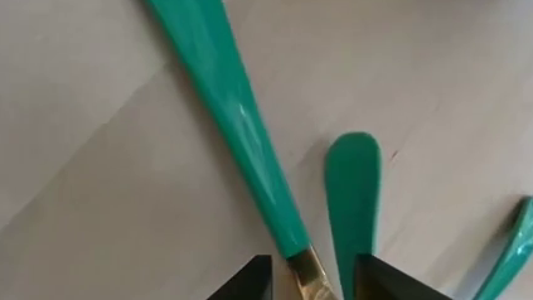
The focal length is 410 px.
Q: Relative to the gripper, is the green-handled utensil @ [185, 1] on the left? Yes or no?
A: yes
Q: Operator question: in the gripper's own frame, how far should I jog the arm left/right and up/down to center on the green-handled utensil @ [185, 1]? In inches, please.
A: left by 1.2 inches; up by 2.7 inches
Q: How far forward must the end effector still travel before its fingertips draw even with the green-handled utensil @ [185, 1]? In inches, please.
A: 0.6 inches
